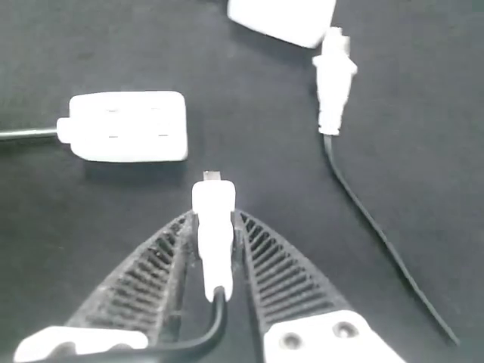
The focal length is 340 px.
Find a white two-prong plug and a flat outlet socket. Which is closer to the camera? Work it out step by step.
White two-prong plug: at (213, 226), depth ≈ 12.3 cm
Flat outlet socket: at (125, 126), depth ≈ 15.4 cm
Depths: 12.3 < 15.4
Closer: white two-prong plug
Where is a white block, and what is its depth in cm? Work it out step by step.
Location: (283, 19)
Endpoints: (240, 24), (330, 24)
Size in the image = 330 - 240 = 90 px
Physical size ≈ 4.8 cm
Distance from the camera = focal length · physical size / size in the image = 340 · 4.8 / 90 = 18.1 cm
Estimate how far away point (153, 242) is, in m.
0.107
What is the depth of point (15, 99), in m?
0.172
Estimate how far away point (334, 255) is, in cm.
18.4
